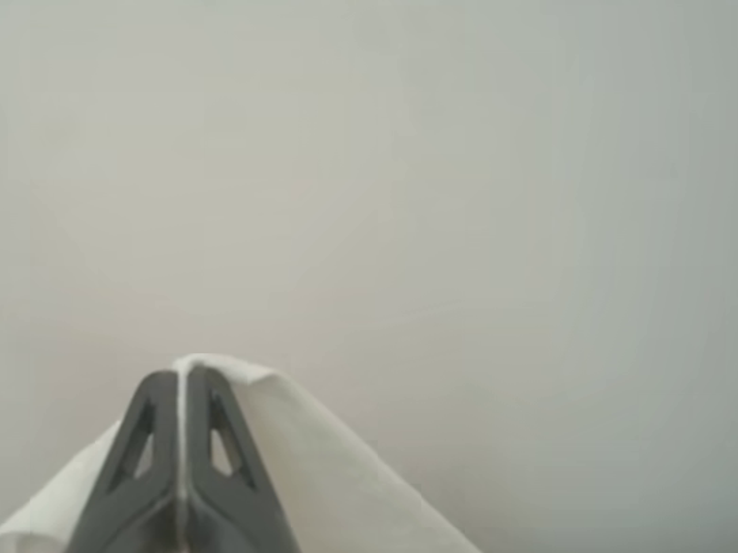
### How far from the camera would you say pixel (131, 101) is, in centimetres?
36.1 cm, roughly.

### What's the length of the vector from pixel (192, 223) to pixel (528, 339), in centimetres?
roughly 21.0 cm

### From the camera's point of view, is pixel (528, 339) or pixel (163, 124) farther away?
That would be pixel (528, 339).

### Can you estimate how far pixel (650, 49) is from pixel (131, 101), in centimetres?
It's about 25.6 cm.

